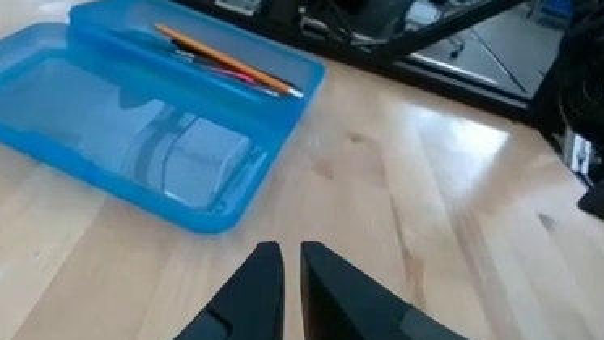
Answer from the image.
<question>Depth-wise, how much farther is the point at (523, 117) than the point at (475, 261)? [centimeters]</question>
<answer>31.9</answer>
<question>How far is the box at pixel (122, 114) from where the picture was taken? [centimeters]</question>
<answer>37.5</answer>
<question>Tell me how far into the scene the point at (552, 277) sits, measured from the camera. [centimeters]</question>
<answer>40.0</answer>
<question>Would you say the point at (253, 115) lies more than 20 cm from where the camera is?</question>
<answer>Yep.</answer>
